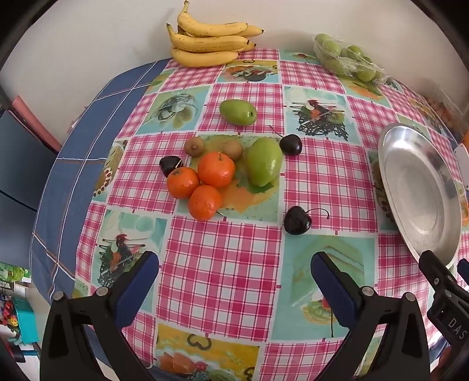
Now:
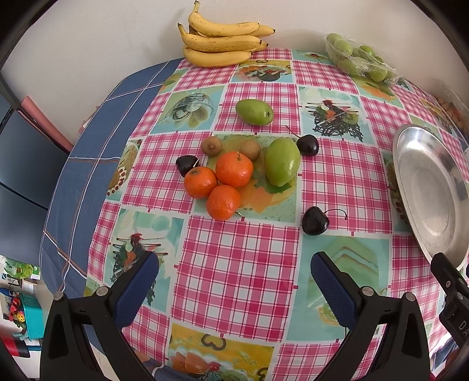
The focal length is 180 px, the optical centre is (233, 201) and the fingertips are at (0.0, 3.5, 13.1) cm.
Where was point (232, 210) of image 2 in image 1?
[213, 210]
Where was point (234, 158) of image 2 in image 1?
[215, 159]
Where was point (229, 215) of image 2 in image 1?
[211, 215]
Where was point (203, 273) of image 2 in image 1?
[186, 273]
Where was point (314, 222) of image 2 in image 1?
[296, 221]
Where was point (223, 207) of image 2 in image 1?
[204, 207]
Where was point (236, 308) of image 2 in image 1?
[220, 307]
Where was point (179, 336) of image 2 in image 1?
[166, 337]
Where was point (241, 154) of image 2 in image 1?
[223, 154]
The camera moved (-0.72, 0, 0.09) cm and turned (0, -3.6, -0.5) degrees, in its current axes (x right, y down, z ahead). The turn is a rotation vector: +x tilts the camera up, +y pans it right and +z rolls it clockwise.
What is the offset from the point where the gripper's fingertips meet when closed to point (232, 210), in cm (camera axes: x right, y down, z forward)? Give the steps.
Same point in image 1: (213, 210)
Lens distortion: small
Without the rotation = (213, 210) rotated by (0, 3.6, 0.5) degrees = (224, 210)
Shift in x = 224 − 232 = -8 px, too small to triangulate
Estimated depth ≈ 17.3 cm
Right of the camera = (x − centre x) × depth ÷ focal length = (232 − 233) × 17.3 ÷ 180 = -0.1 cm
Down from the camera = (y − centre y) × depth ÷ focal length = (210 − 201) × 17.3 ÷ 180 = 0.9 cm
Offset = (right, down, depth) − fingertips = (-0.1, 0.9, 17.3) − (0.0, 3.5, 13.1) = (-0.1, -2.6, 4.2) cm
Between the fingers? no
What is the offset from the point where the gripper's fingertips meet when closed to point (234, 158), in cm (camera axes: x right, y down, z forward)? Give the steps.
Same point in image 1: (215, 159)
Lens distortion: small
Without the rotation = (215, 159) rotated by (0, 3.6, 0.5) degrees = (227, 159)
Shift in x = 227 − 234 = -7 px, too small to triangulate
Estimated depth ≈ 18.2 cm
Right of the camera = (x − centre x) × depth ÷ focal length = (234 − 233) × 18.2 ÷ 180 = 0.1 cm
Down from the camera = (y − centre y) × depth ÷ focal length = (158 − 201) × 18.2 ÷ 180 = -4.3 cm
Offset = (right, down, depth) − fingertips = (0.1, -4.3, 18.2) − (0.0, 3.5, 13.1) = (0.1, -7.8, 5.1) cm
Between the fingers? no
